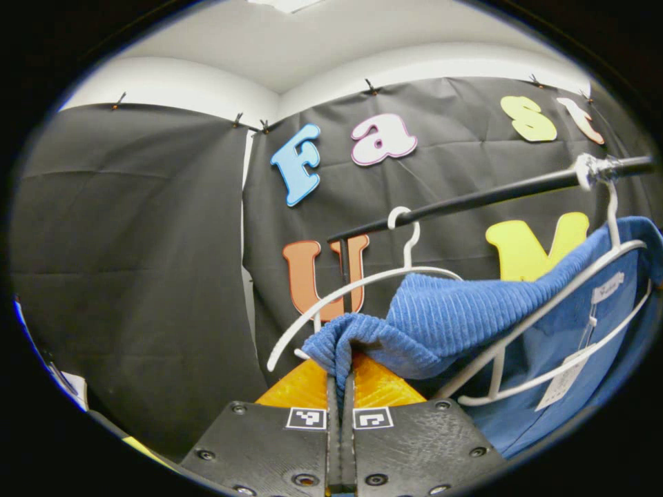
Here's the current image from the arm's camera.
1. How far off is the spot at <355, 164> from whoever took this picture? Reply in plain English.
It's 64.8 cm away.
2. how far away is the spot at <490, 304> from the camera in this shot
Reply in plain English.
About 9.7 cm from the camera.
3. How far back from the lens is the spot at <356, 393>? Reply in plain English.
Around 8.1 cm.
